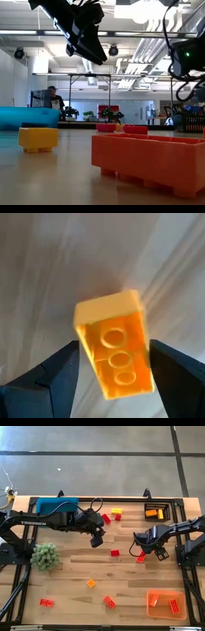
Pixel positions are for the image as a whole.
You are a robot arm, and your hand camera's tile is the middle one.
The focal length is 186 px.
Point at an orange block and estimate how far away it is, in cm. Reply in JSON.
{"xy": [115, 352], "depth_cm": 9.7}
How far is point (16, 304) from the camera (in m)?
0.106
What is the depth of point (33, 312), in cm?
10.9
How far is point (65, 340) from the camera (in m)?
0.123
